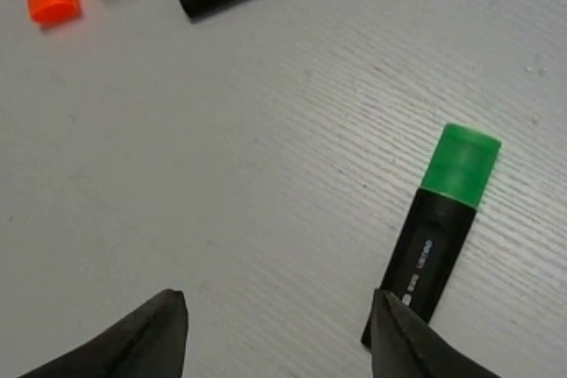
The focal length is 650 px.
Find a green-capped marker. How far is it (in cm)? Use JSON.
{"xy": [441, 217], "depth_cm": 27.5}
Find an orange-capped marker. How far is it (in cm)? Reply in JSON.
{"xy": [53, 4], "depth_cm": 33.3}
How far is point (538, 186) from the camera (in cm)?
28.3
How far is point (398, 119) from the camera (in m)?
0.30
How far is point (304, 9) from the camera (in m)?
0.32
